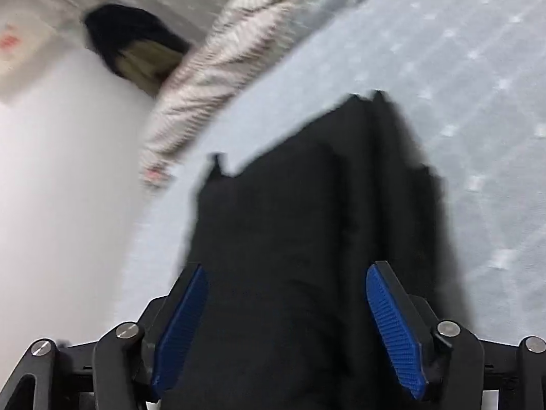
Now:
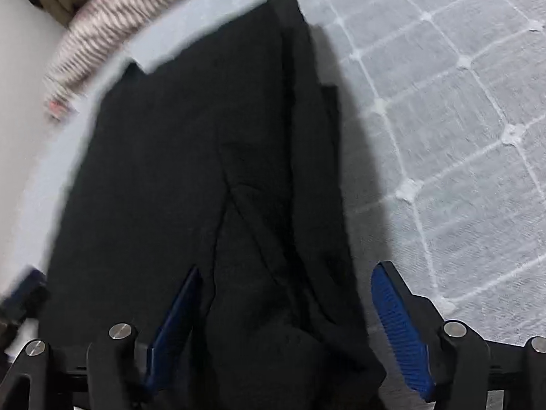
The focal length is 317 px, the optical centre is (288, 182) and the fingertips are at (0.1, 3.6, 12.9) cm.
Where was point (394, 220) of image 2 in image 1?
[490, 286]
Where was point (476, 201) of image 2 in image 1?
out of view
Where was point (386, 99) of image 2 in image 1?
[479, 175]
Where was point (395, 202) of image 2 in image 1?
[492, 270]
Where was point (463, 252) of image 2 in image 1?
out of view
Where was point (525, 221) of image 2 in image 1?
out of view
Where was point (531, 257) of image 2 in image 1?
out of view
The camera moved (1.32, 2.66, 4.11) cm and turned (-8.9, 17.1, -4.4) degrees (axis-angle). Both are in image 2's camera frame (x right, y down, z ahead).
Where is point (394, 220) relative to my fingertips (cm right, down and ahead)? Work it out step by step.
In image 1: (490, 286)
Lens distortion: too large to triangulate
Depth by eye ≈ 17.9 cm
Right of the camera ≈ 6.3 cm
Down from the camera ≈ 2.3 cm
From the fingertips = (right, down, depth) - fingertips = (6.3, 2.3, 17.9) - (0.1, 3.6, 12.9) = (6.2, -1.3, 5.0) cm
Would the fingertips close on that exact spot? no
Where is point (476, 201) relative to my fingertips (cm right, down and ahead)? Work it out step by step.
In image 1: out of view, so can't triangulate
Depth by eye ≈ 15.4 cm
Right of the camera ≈ 10.5 cm
Down from the camera ≈ 1.0 cm
From the fingertips = (right, down, depth) - fingertips = (10.5, 1.0, 15.4) - (0.1, 3.6, 12.9) = (10.4, -2.6, 2.5) cm
Would the fingertips close on that exact spot? no
